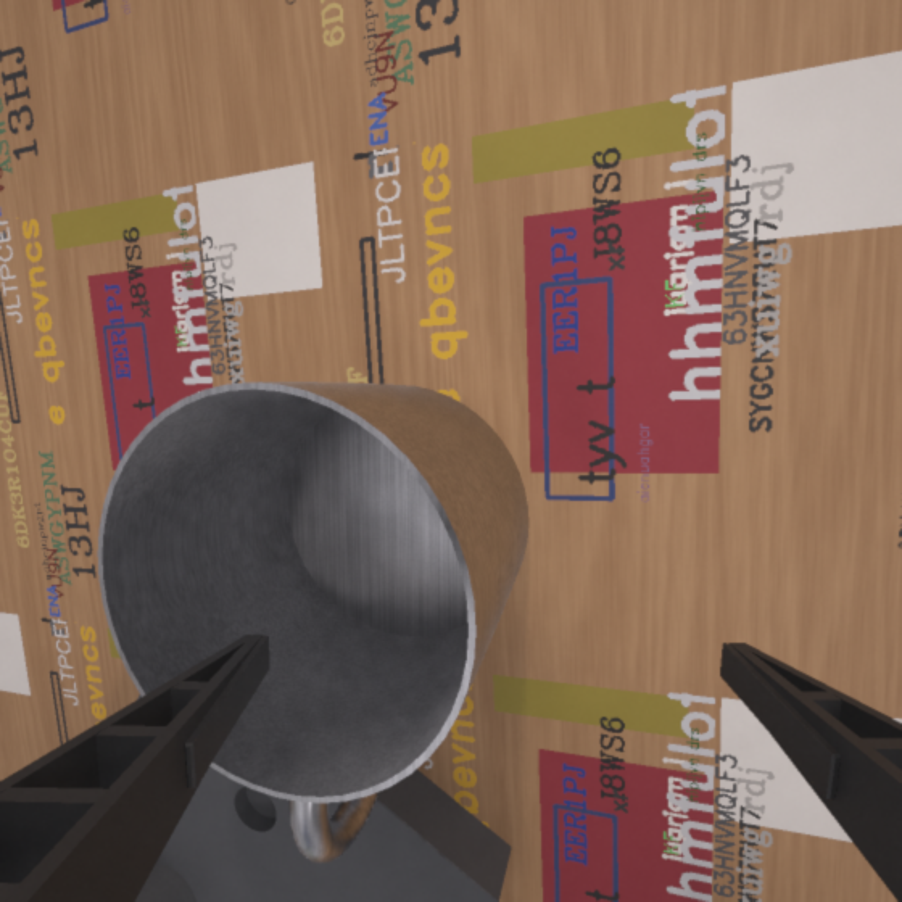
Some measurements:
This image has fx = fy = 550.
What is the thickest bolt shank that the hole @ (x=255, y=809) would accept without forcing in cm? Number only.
1.9
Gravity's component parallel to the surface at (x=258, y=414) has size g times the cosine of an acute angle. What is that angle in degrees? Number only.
2
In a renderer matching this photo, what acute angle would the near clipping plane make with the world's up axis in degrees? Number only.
71
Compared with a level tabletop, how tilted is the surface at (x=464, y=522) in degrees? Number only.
89
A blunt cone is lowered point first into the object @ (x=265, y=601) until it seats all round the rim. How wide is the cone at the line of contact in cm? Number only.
9.5
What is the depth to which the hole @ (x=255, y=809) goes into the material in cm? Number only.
0.7
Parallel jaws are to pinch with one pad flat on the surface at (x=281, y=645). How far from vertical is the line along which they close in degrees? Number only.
88
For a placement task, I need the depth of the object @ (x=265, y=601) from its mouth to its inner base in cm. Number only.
7.7
